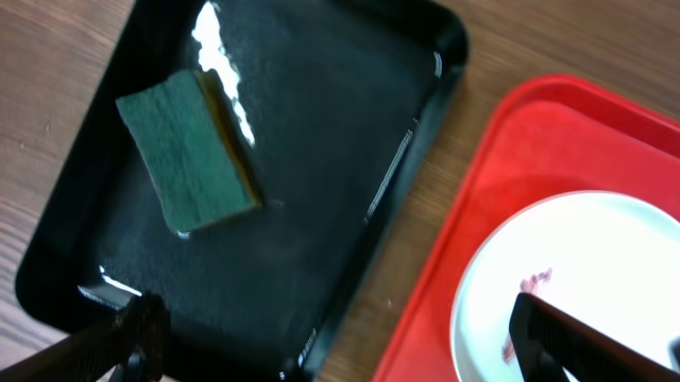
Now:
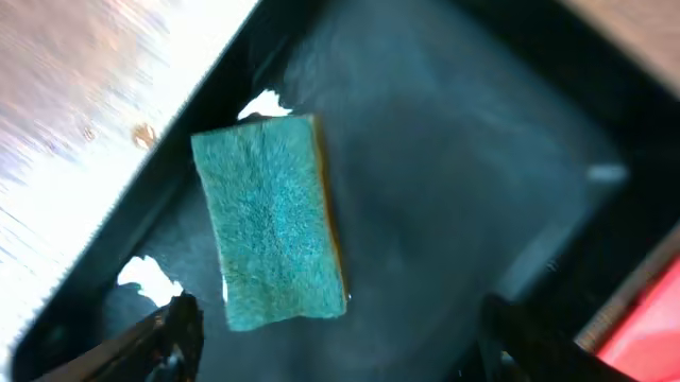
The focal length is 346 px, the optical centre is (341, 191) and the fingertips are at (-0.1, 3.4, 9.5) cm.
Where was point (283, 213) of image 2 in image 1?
[193, 143]
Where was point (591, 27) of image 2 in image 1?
out of view
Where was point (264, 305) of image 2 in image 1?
[191, 209]
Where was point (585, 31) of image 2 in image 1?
out of view
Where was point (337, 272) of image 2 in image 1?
[239, 175]
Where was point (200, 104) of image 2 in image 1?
[114, 75]
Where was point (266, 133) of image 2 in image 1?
[168, 89]
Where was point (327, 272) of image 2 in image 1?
[231, 176]
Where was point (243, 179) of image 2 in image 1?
[159, 124]
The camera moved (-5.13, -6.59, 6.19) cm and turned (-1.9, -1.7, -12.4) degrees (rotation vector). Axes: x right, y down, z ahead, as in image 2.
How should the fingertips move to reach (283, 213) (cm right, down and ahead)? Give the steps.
Match in image 1: (193, 143)
Lens distortion: small
Corrected for the turn = (193, 143) rotated by (1.9, 1.7, 12.4) degrees = (219, 102)
Disparity in y = 102 - 213 = -111 px
Pixels from centre = 102 - 191 = -89 px
Depth = (focal length · move down - pixels from centre · move ahead) / disparity = (346 · (-6.59) - (-89) · 6.19) / (-111) = (-2280.14 - (-550.91)) / (-111) = -1729.23 / (-111) = 15.6 cm
Right of the camera = (x - centre x) · depth / focal length = (283 - 341) · 15.6 / 346 = -2.6 cm
Down from the camera = (y - centre y) · depth / focal length = (213 - 191) · 15.6 / 346 = 1.0 cm
From the fingertips = (right, down, depth) - fingertips = (-2.6, 1.0, 15.6) - (-0.1, 3.4, 9.5) = (-2.5, -2.4, 6.1) cm
Is that point where the fingertips would close? no
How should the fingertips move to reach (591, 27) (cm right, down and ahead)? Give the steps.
Match in image 1: out of view, so can't triangulate
Estimated depth ≈ 13.5 cm
Right of the camera ≈ 9.9 cm
Down from the camera ≈ -6.5 cm
From the fingertips = (right, down, depth) - fingertips = (9.9, -6.5, 13.5) - (-0.1, 3.4, 9.5) = (10.0, -9.9, 4.0) cm
Is that point where the fingertips would close? no
